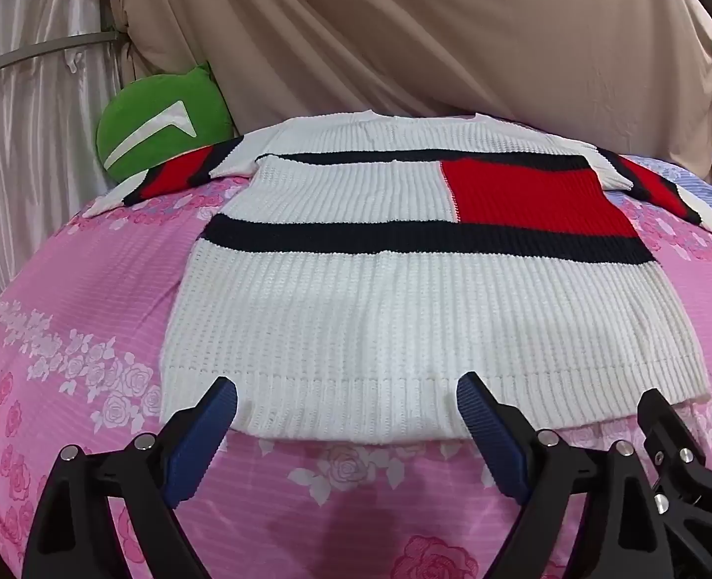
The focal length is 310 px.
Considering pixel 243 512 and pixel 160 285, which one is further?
pixel 160 285

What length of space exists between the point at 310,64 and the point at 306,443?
573 millimetres

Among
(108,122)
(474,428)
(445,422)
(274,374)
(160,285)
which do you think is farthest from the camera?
(108,122)

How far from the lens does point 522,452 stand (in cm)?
6.5

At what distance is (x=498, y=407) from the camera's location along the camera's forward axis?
0.085 metres

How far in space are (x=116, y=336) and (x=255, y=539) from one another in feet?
0.591

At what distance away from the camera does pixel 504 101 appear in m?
0.410

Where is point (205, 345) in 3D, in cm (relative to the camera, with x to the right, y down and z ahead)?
(-8.7, 3.2, 16.0)

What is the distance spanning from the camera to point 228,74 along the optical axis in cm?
45.1

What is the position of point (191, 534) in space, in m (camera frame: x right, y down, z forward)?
(-0.071, 0.107, 0.087)

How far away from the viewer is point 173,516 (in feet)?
0.143

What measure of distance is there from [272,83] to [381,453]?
2.000ft

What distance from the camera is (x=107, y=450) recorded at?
0.113 meters

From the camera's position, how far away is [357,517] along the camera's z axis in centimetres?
9.7

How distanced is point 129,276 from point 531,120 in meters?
0.634

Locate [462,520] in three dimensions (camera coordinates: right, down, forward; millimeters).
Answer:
(45, 93, 93)

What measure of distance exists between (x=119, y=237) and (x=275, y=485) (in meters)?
0.375

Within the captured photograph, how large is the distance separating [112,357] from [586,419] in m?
0.292

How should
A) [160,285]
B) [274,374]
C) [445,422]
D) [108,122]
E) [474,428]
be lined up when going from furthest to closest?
1. [108,122]
2. [160,285]
3. [274,374]
4. [445,422]
5. [474,428]

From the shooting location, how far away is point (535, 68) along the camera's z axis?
337mm

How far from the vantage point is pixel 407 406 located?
0.130 meters

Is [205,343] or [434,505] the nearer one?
[434,505]

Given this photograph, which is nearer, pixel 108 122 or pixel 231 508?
pixel 231 508
